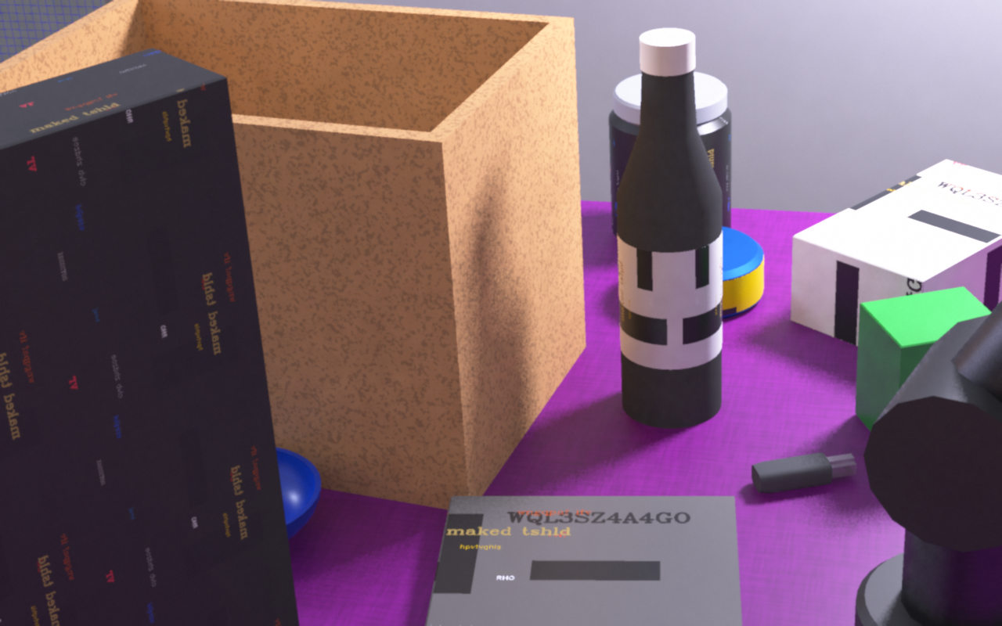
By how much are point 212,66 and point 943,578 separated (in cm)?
58.5

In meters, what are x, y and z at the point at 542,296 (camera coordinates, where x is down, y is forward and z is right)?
(-0.010, 1.049, 0.024)

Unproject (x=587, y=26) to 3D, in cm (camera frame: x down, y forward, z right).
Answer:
(-25.6, 157.8, 7.7)

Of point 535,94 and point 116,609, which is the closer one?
point 116,609

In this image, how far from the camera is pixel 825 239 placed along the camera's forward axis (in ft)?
3.683

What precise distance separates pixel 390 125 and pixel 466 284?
210 millimetres

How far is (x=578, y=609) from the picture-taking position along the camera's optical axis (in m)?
0.869

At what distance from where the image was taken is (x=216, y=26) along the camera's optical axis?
112.2 centimetres

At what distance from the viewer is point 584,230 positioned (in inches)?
51.24

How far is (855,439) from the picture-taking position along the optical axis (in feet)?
3.361

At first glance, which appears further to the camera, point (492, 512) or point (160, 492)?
point (492, 512)

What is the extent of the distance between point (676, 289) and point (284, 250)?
22.4 centimetres

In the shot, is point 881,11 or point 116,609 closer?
point 116,609

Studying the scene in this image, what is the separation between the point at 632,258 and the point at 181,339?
350mm

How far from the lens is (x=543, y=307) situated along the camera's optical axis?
1.054 m

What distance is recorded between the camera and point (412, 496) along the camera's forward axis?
988 mm

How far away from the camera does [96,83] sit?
70.2cm
